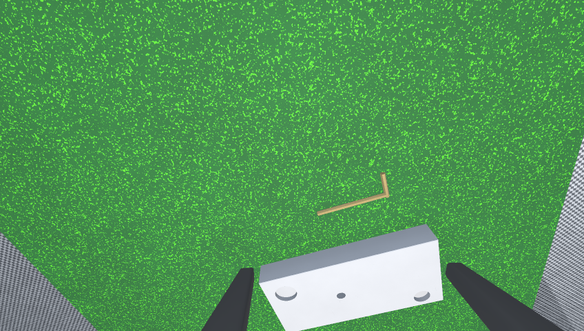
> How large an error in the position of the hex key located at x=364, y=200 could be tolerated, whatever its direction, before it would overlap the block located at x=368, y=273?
Roughly 4.9 centimetres.
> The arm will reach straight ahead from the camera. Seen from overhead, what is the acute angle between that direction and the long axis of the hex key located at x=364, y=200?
Roughly 74 deg.
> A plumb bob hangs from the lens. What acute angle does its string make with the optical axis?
Roughly 26 deg.
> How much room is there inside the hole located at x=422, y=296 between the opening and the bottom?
Roughly 0.5 centimetres.
